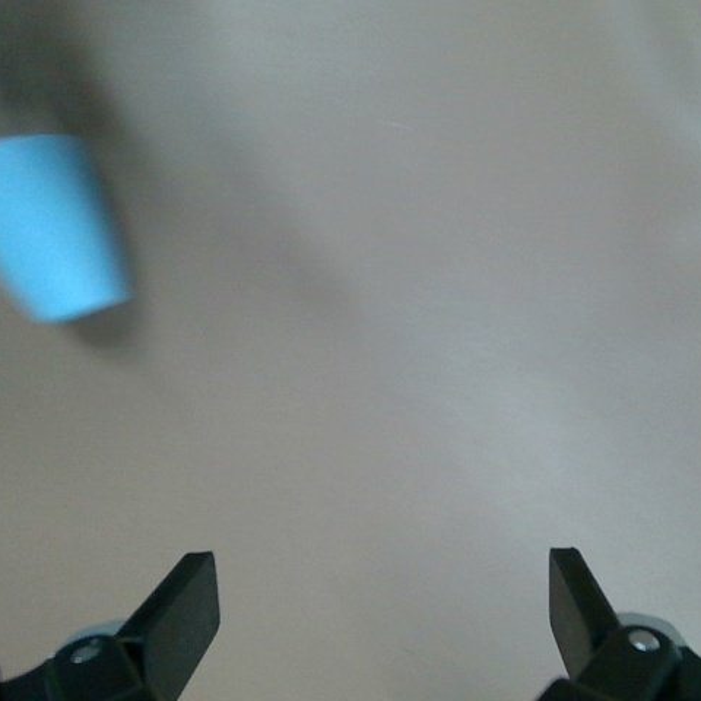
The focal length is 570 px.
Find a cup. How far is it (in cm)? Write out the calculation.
Location: (38, 219)
Opposite edges: (7, 138), (68, 319)
Apparent size = sqrt((68 - 7)^2 + (319 - 138)^2) = 191 px
Real size ≈ 11.2 cm
Distance = focal length * real size / apparent size = 570 * 11.2 / 191 = 33.4 cm
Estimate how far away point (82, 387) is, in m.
0.414
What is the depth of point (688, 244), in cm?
44.7
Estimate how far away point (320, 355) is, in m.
0.430
